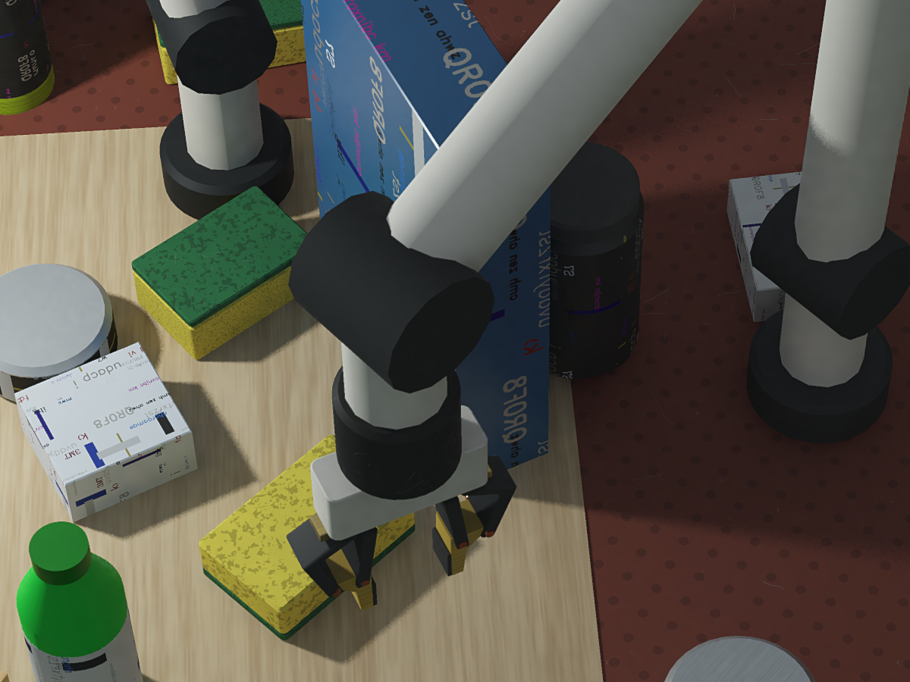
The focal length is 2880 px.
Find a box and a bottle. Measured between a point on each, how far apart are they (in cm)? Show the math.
Box: pixel (106, 431), depth ≈ 162.9 cm
Bottle: pixel (75, 611), depth ≈ 145.7 cm
Gap across the image ≈ 8.6 cm
Depth gap = 162.9 − 145.7 = 17.2 cm
Distance = √(gap across the image² + depth gap²) = √(8.6² + 17.2²) = 19.2 cm
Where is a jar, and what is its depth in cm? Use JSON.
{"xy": [594, 263], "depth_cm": 160.2}
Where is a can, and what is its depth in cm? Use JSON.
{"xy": [51, 324], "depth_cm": 168.0}
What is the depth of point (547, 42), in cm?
125.9
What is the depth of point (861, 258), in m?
1.551
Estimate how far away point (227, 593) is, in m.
1.603
